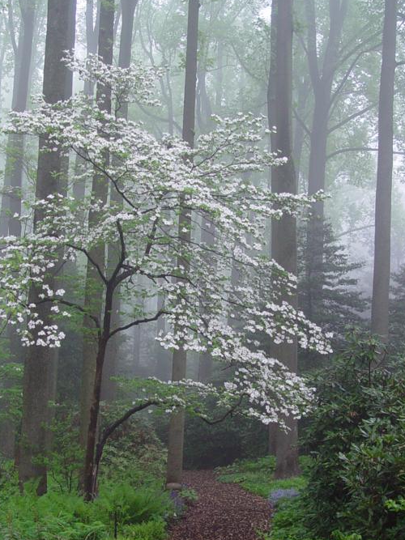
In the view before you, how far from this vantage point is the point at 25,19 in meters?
19.8

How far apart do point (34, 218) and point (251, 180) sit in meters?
18.3

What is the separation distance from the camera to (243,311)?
833cm

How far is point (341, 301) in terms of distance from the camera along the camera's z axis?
16.5m

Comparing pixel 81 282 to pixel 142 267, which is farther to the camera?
pixel 81 282

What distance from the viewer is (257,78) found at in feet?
66.8

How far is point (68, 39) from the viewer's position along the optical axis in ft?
32.0

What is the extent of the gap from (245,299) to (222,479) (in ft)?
22.5

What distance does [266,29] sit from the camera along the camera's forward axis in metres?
17.1

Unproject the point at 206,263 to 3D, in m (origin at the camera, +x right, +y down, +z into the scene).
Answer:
(0.06, -0.09, 8.68)

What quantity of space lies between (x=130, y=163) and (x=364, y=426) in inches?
155

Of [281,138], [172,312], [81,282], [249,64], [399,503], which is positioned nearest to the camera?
[399,503]

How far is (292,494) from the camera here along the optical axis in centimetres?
978

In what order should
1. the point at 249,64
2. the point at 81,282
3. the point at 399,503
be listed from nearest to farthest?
the point at 399,503, the point at 81,282, the point at 249,64

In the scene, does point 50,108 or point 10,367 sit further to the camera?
point 10,367

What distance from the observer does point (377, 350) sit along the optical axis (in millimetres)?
7315

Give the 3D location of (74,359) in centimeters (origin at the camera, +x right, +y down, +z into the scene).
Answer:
(-339, 236, 1618)

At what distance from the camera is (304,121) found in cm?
2630

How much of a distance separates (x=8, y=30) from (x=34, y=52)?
5.34 meters

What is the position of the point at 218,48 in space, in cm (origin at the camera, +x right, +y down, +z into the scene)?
(74, -1032, 2916)

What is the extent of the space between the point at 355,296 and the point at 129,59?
8846 mm

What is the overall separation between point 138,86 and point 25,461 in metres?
5.79
